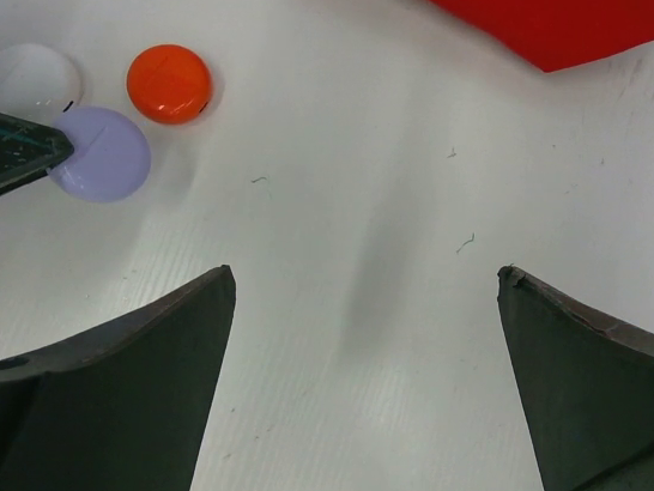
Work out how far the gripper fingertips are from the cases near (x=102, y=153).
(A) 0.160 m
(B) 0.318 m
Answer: (A) 0.160 m
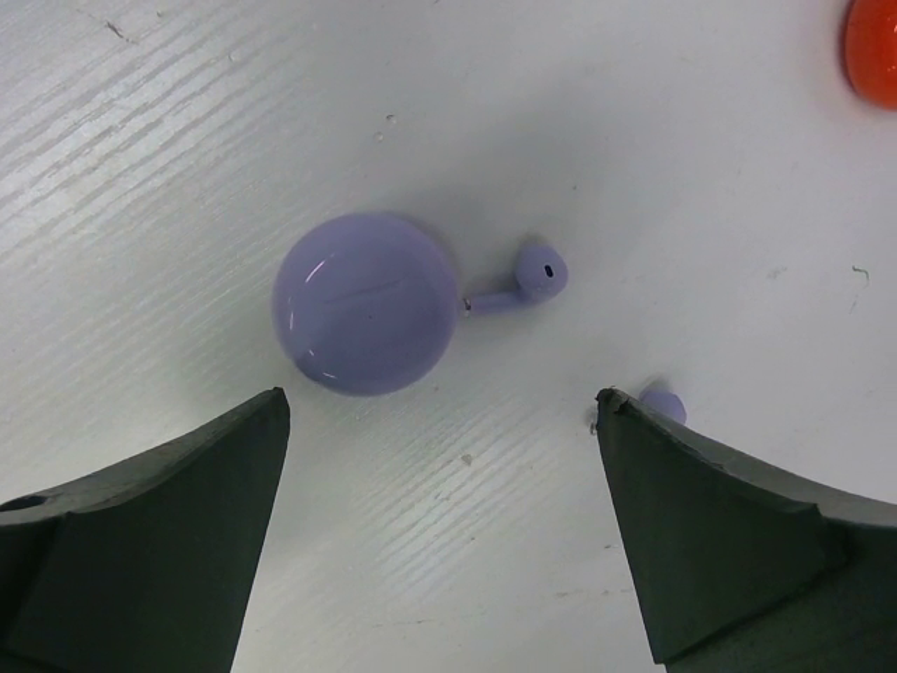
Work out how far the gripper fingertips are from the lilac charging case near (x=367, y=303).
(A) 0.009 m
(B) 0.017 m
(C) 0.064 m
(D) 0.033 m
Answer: (D) 0.033 m
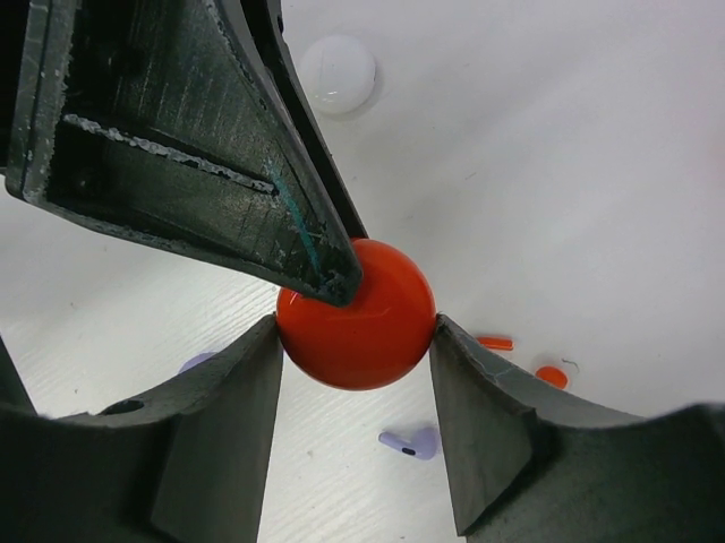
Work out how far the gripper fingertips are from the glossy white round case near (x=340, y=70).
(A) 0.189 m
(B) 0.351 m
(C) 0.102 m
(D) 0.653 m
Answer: (A) 0.189 m
